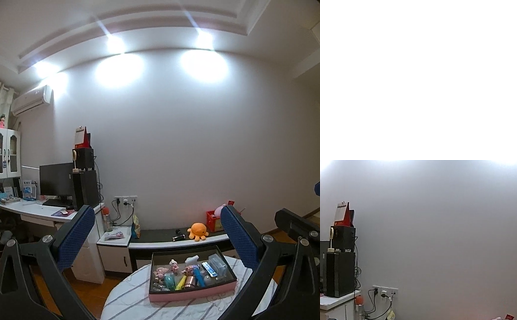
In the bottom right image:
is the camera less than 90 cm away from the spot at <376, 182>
no
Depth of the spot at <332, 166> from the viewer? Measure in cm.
181.1 cm
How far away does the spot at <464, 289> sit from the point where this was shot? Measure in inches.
57.4 in
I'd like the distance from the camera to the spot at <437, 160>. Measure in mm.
1592 mm
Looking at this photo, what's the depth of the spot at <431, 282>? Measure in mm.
1512 mm
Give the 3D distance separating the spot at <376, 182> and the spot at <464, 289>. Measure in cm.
127.3 cm
